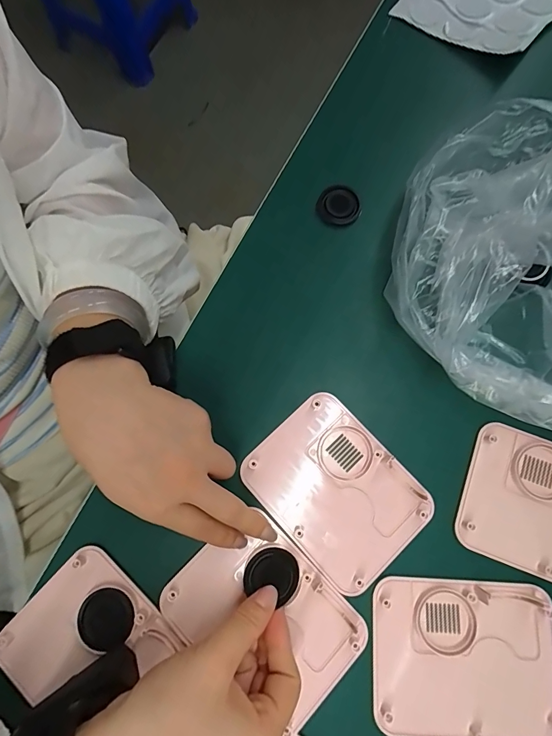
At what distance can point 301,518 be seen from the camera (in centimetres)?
28.3

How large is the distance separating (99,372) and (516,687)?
34.6 cm

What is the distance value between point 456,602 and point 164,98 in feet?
6.136

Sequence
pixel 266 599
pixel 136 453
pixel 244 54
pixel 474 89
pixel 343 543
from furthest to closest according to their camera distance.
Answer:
pixel 244 54 > pixel 474 89 > pixel 343 543 > pixel 266 599 > pixel 136 453

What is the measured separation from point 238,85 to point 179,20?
295 mm

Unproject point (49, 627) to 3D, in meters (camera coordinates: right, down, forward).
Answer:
(-0.159, 0.183, 0.266)

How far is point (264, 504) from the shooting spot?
28.5 centimetres

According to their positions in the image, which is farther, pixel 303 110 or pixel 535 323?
pixel 303 110

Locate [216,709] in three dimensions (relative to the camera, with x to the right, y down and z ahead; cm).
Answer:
(-3.0, 17.2, 19.0)

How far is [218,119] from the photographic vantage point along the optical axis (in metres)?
1.469

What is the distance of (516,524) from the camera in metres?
0.279

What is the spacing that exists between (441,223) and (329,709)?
350 mm

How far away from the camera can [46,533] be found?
0.408 metres

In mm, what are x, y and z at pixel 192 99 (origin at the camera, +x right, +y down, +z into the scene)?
(-327, -1045, 1473)

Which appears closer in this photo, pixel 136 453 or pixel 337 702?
pixel 136 453

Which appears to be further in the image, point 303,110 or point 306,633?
point 303,110

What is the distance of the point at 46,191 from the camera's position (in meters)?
0.270

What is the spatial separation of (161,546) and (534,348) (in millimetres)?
322

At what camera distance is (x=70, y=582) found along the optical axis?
0.272 m

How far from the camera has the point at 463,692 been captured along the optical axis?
10.13 inches

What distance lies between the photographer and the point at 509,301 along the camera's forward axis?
0.967 feet

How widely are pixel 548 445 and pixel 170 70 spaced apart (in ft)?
5.884

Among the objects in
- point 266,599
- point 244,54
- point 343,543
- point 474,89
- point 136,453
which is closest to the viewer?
point 136,453
